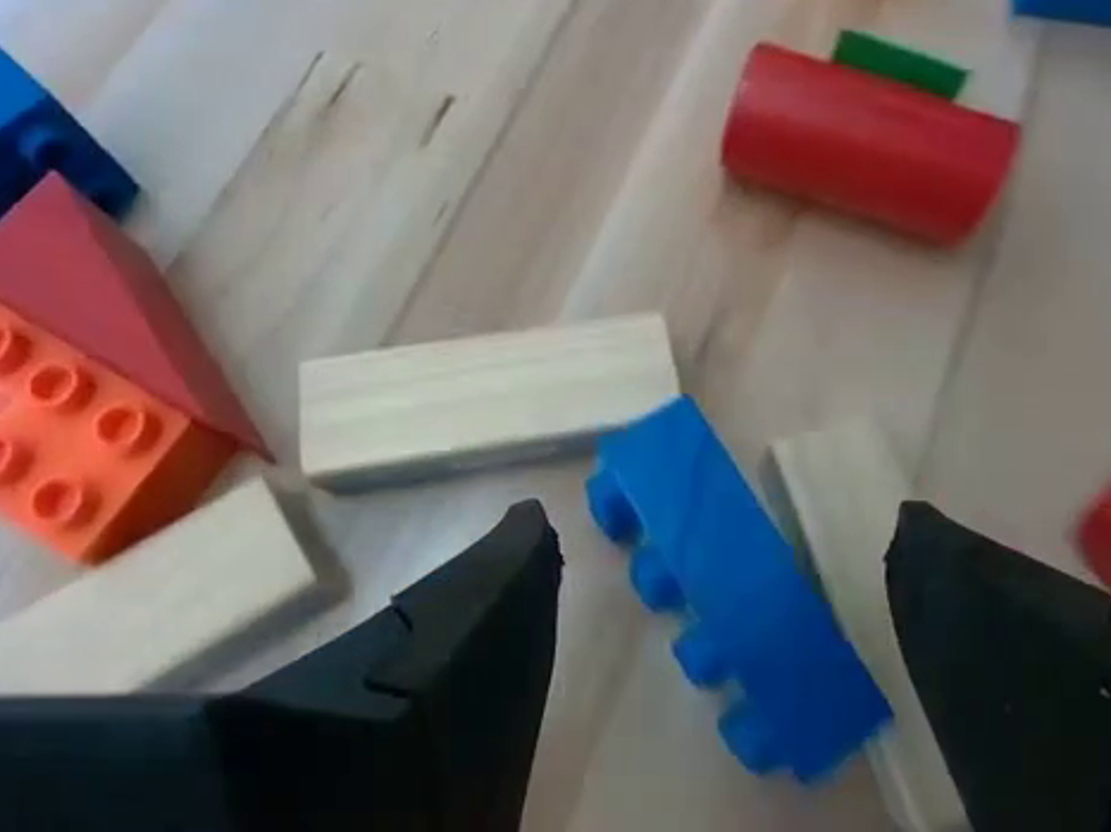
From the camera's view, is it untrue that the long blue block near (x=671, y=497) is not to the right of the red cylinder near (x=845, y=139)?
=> no
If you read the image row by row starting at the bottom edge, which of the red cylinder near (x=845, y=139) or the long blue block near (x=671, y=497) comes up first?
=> the long blue block
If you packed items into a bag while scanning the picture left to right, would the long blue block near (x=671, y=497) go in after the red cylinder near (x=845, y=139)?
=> no
